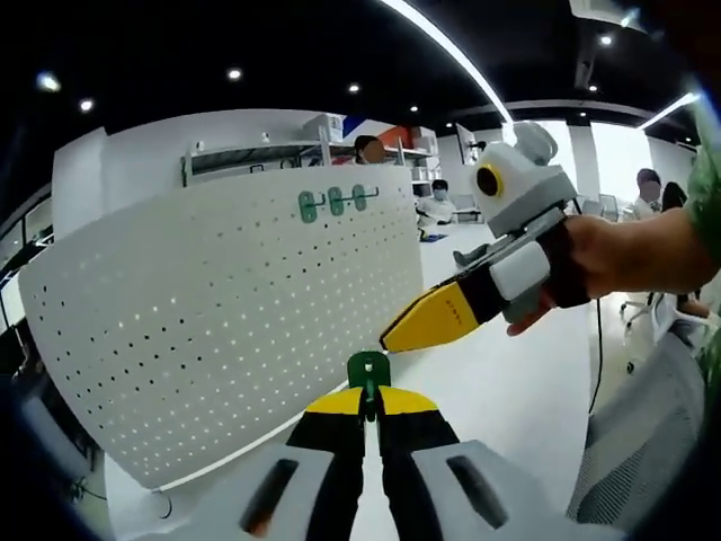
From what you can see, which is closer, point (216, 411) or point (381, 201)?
point (216, 411)

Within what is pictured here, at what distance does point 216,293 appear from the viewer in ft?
0.780

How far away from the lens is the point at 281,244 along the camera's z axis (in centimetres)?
29.3

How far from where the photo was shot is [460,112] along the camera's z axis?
3.802 m

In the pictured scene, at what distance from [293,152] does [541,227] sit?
9.685 feet

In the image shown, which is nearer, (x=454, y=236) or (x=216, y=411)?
(x=216, y=411)

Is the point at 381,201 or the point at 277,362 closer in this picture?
the point at 277,362

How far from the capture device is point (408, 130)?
14.425ft

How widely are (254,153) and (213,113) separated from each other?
0.899 metres

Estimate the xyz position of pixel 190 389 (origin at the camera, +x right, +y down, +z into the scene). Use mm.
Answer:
(-218, 141, 211)

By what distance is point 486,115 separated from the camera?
392.3 centimetres

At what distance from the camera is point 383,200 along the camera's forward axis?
425 mm

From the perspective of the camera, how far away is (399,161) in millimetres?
3334

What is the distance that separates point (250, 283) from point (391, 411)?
24.6 cm

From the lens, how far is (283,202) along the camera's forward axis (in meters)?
0.286

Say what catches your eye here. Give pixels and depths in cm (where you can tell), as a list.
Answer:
- black ceiling (281,45)
- white table (508,383): 32.2 cm
- white pegboard (225,315): 24.8 cm

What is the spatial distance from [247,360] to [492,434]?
35.2 centimetres

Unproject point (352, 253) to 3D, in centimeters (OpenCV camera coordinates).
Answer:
(-2.3, -3.7, 38.4)
